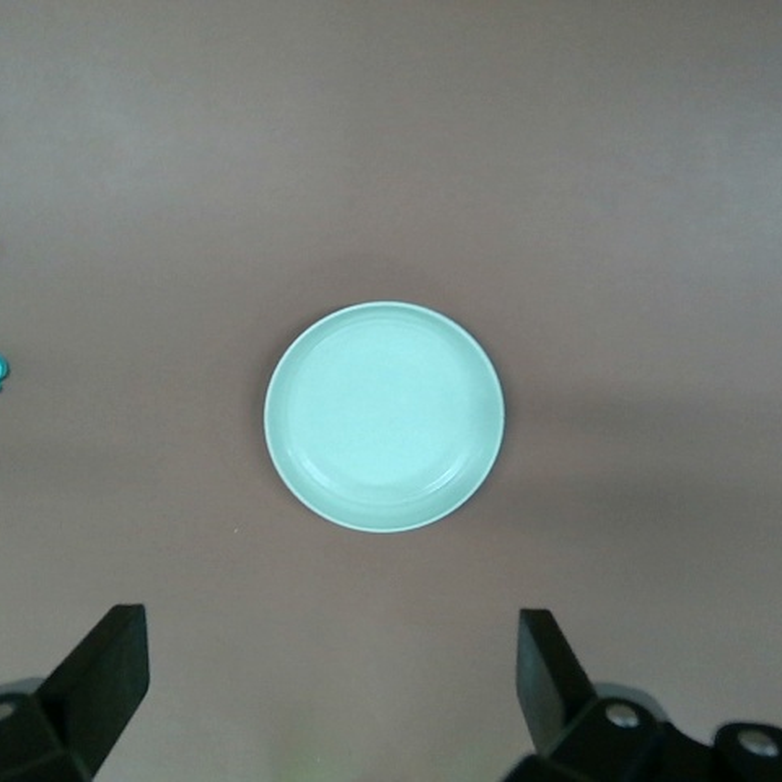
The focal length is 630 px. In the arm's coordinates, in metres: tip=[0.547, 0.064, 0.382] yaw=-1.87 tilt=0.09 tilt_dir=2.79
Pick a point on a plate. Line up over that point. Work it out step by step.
Plate: pixel (385, 398)
Spot straight below the gripper: (364, 374)
Gap right in the image ≈ 0.017 m
Gap up in the image ≈ -0.021 m
Image right, in the arm's axes = (cos(yaw), sin(yaw)) = (cos(-1.87), sin(-1.87)) = (-0.295, -0.956)
Image up, in the arm's axes = (-sin(yaw), cos(yaw)) = (0.956, -0.295)
Move = gap right × image right + gap up × image up = 0.017 × (-0.295, -0.956) + (-0.021) × (0.956, -0.295) = (-0.025, -0.010) m
New position = tip + move = (0.547, 0.064) + (-0.025, -0.010) = (0.522, 0.054) m
Distance to move = √((-0.025)² + (-0.010)²) = 0.027 m
Lined up before the move (within 0.02 m)? 0.027 ≥ 0.02, so no
